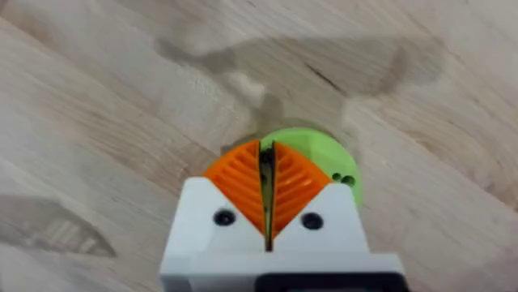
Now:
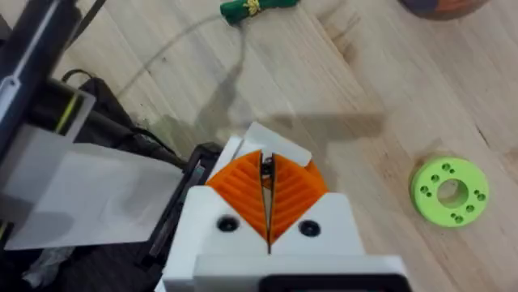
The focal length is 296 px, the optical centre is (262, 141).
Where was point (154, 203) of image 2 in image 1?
out of view
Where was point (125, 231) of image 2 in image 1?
out of view
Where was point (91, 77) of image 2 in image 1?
out of view
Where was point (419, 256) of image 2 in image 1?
out of view
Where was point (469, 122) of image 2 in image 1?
[293, 65]
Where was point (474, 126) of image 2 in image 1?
[304, 67]
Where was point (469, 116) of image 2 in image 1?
[288, 54]
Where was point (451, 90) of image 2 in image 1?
[239, 22]
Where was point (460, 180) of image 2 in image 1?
hidden
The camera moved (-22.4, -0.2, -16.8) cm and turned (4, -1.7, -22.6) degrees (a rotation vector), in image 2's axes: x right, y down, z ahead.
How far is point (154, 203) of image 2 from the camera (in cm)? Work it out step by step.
Same point in image 1: out of view, so can't triangulate
Depth: about 20.7 cm
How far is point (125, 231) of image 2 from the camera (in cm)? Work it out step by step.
Same point in image 1: out of view, so can't triangulate
Depth: about 19.3 cm
